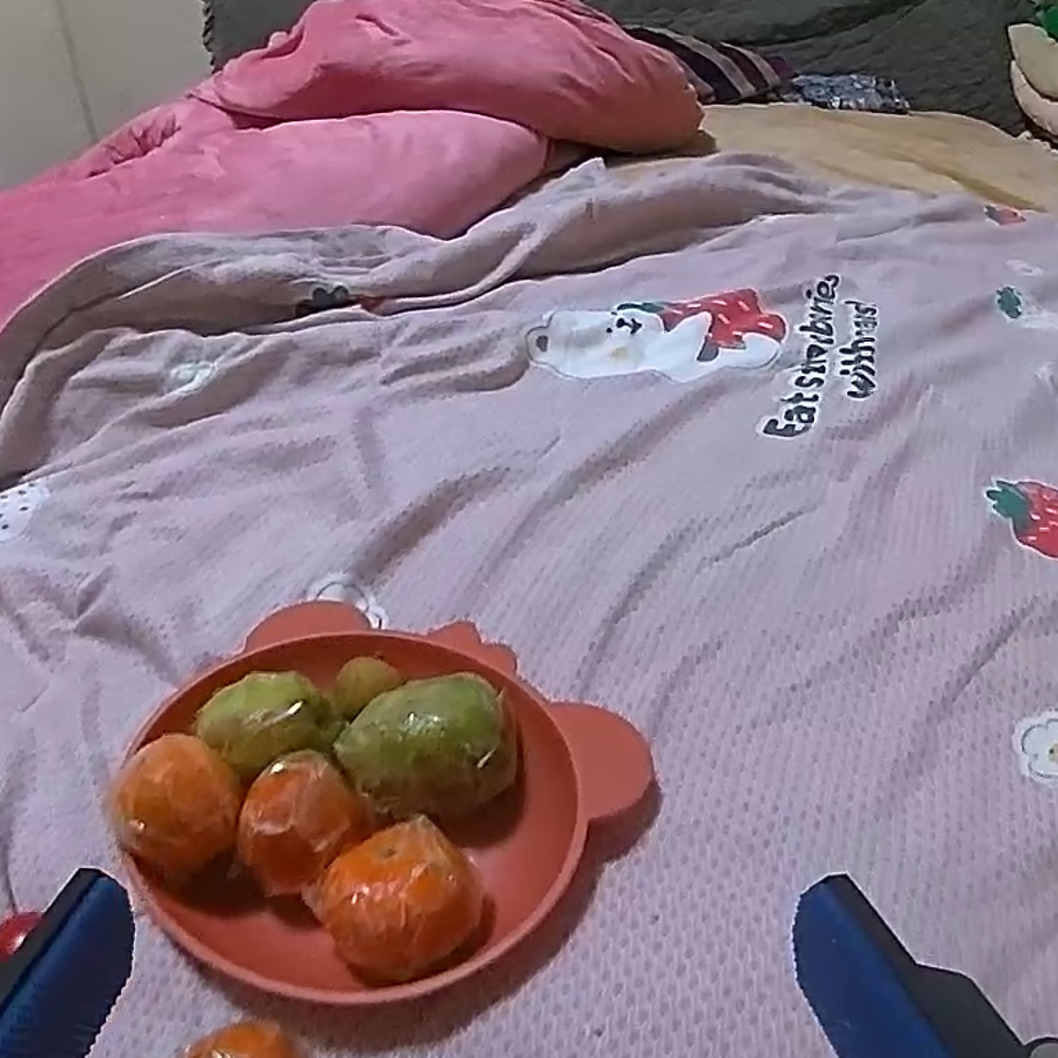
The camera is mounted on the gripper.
First claim: the red fruit at pixel (1057, 524) is not nearer the camera than the plastic-wrapped orange at pixel (398, 903). Second claim: the plastic-wrapped orange at pixel (398, 903) is not nearer the camera than the red fruit at pixel (1057, 524). Which is mistaken, the first claim or the second claim?
=> the second claim
Would the plastic-wrapped orange at pixel (398, 903) need a longer hook than the red fruit at pixel (1057, 524) to pull it in to the camera?
=> no
If I put my fingers on the right side of the plastic-wrapped orange at pixel (398, 903), from the camera's view, are they between the plastic-wrapped orange at pixel (398, 903) and the red fruit at pixel (1057, 524)?
=> yes
To bring the red fruit at pixel (1057, 524) horizontally closer to the plastic-wrapped orange at pixel (398, 903), is moving it leftward in the image the wrong way?
=> no
